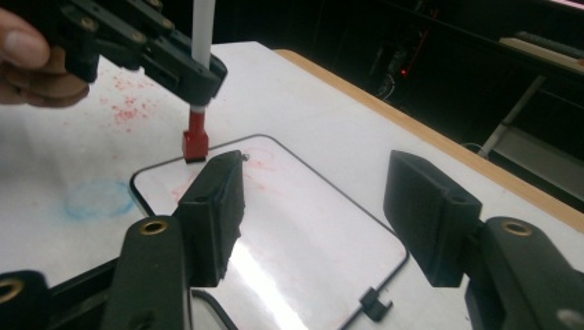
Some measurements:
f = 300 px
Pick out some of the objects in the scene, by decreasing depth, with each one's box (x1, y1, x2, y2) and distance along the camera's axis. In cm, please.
white whiteboard: [132, 136, 405, 329], 22.9 cm
black plastic clip: [359, 287, 393, 322], 20.6 cm

